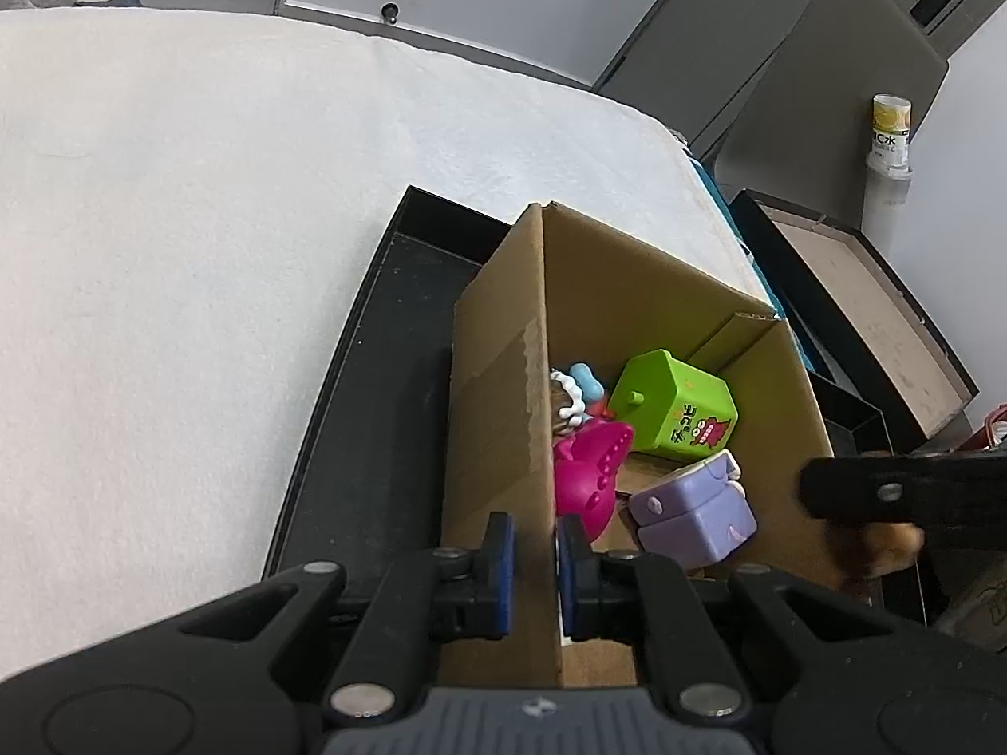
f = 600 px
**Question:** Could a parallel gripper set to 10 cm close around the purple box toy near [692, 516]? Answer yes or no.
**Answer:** yes

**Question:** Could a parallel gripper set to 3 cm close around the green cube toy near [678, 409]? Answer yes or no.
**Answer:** no

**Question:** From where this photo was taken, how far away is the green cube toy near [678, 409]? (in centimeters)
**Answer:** 28.8 cm

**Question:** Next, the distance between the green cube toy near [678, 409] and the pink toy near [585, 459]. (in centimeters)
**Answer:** 6.0 cm

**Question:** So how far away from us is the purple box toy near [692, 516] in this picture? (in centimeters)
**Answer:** 26.2 cm

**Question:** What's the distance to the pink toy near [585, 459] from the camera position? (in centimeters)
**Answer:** 26.0 cm

